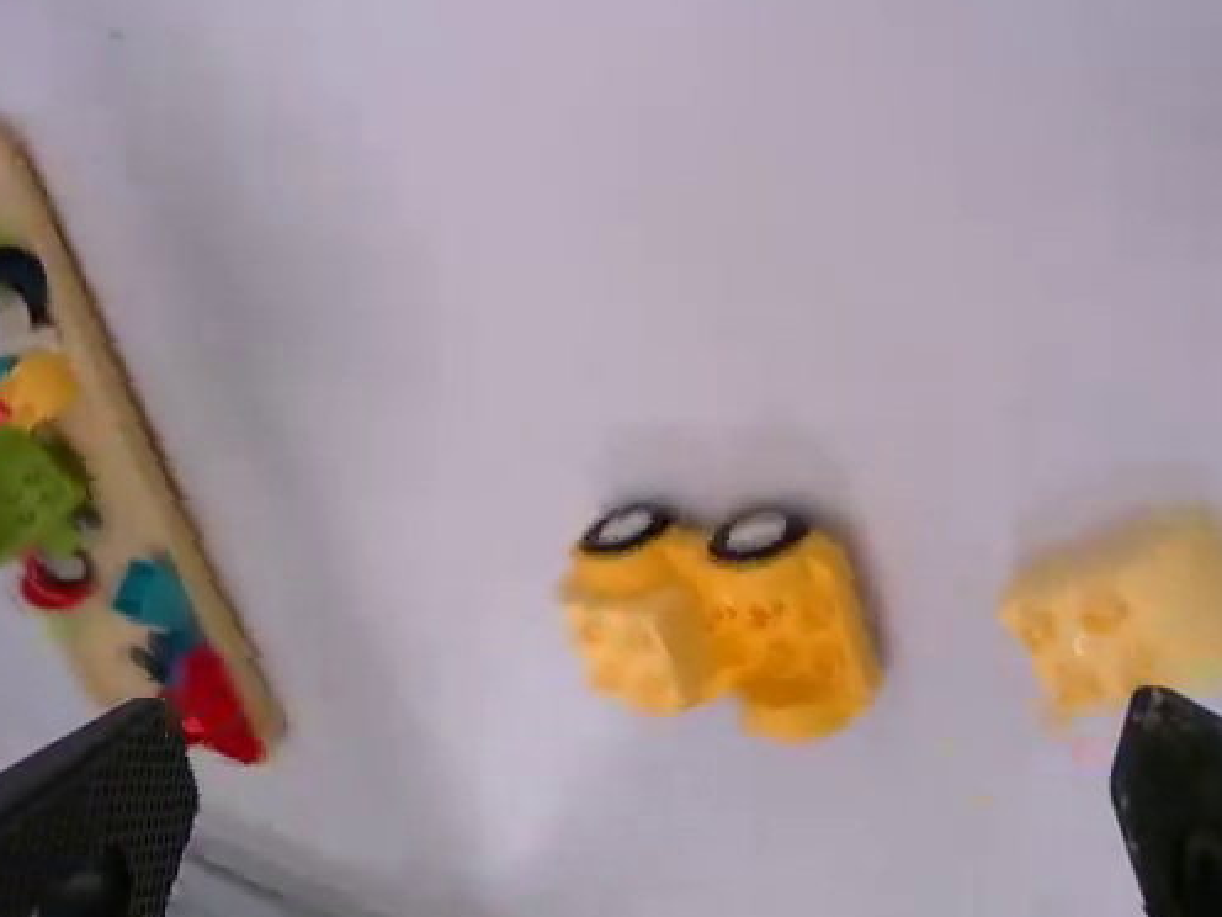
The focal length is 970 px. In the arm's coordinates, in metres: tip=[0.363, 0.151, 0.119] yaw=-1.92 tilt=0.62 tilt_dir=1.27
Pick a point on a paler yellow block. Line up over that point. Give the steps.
Paler yellow block: at (1156, 602)
Spot straight below the gripper: (1066, 283)
Gap right in the image ≈ 0.034 m
Gap up in the image ≈ -0.058 m
Image right, in the arm's axes = (cos(yaw), sin(yaw)) = (cos(-1.92), sin(-1.92)) = (-0.342, -0.940)
Image up, in the arm's axes = (-sin(yaw), cos(yaw)) = (0.940, -0.342)
Move = gap right × image right + gap up × image up = 0.034 × (-0.342, -0.940) + (-0.058) × (0.940, -0.342) = (-0.066, -0.012) m
Target = tip + move = (0.363, 0.151) + (-0.066, -0.012) = (0.297, 0.139) m
Length of the move = √((-0.066)² + (-0.012)²) = 0.067 m
Lined up before the move (within 0.02 m)? 0.067 ≥ 0.02, so no
